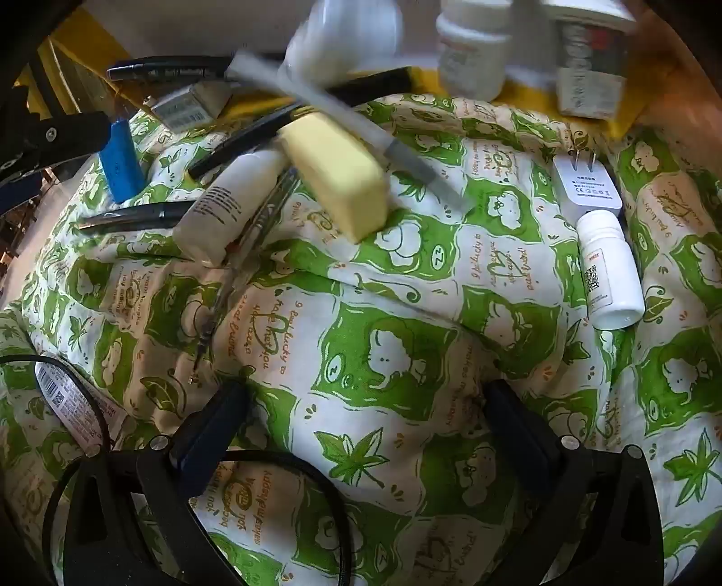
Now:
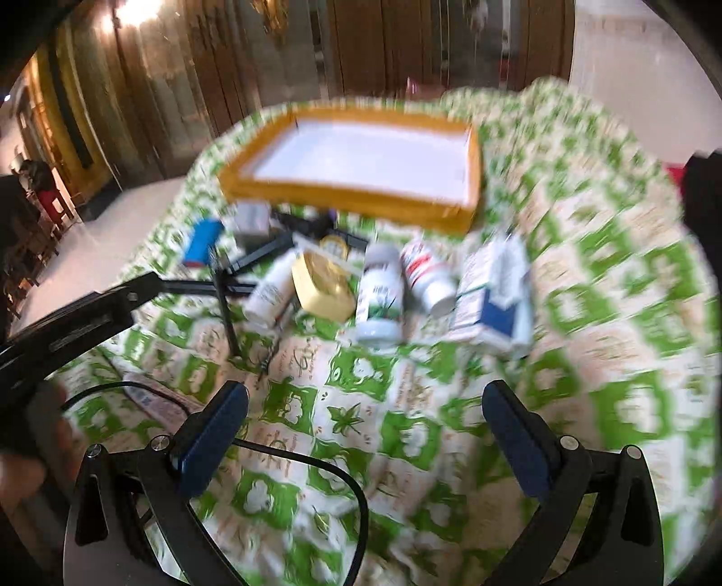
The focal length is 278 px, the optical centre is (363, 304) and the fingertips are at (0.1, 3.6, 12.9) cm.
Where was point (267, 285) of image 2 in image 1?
[215, 191]
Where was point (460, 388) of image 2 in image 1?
[544, 383]
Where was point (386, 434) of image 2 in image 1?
[429, 476]
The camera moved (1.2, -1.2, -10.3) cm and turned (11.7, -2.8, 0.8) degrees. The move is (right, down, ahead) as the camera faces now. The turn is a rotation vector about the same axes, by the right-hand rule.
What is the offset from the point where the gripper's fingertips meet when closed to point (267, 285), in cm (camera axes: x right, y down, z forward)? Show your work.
In image 1: (215, 191)
Lens distortion: too large to triangulate
Estimated depth ≈ 22.6 cm
Right of the camera ≈ -8.1 cm
Down from the camera ≈ -1.7 cm
Offset = (right, down, depth) - fingertips = (-8.1, -1.7, 22.6) - (0.1, 3.6, 12.9) = (-8.2, -5.3, 9.7) cm
Between the fingers? no
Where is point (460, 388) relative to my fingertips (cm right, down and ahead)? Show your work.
In image 1: (544, 383)
Lens distortion: too large to triangulate
Estimated depth ≈ 18.5 cm
Right of the camera ≈ 7.0 cm
Down from the camera ≈ 6.0 cm
Offset = (right, down, depth) - fingertips = (7.0, 6.0, 18.5) - (0.1, 3.6, 12.9) = (6.9, 2.4, 5.6) cm
Between the fingers? no
